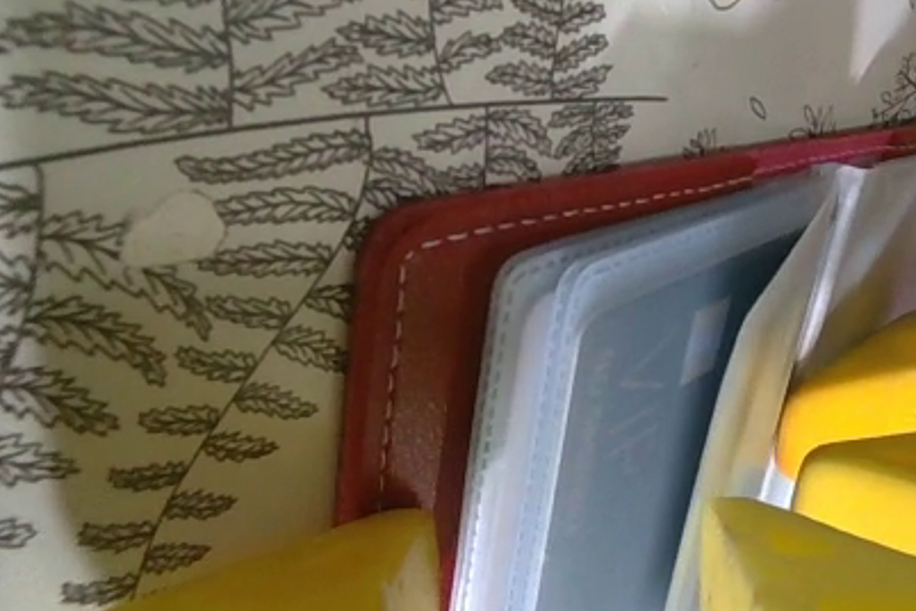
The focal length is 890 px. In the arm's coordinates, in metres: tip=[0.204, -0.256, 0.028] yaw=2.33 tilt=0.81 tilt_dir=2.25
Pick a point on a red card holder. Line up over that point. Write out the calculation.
Red card holder: pixel (431, 261)
Where the gripper would land: (535, 522)
Offset right in the picture ~ -0.006 m
Offset up in the picture ~ 0.035 m
Picture right, in the arm's axes = (cos(yaw), sin(yaw)) = (cos(2.33), sin(2.33)) = (-0.688, 0.725)
Picture up, in the arm's axes = (-sin(yaw), cos(yaw)) = (-0.725, -0.688)
Move = offset right * picture right + offset up * picture up = -0.006 * (-0.688, 0.725) + 0.035 * (-0.725, -0.688) = (-0.021, -0.028) m
Goal = tip + move = (0.204, -0.256) + (-0.021, -0.028) = (0.183, -0.284) m
Length of the move = sqrt((-0.021)**2 + (-0.028)**2) = 0.035 m
Lined up already (within 0.02 m)? 0.035 >= 0.02, so no
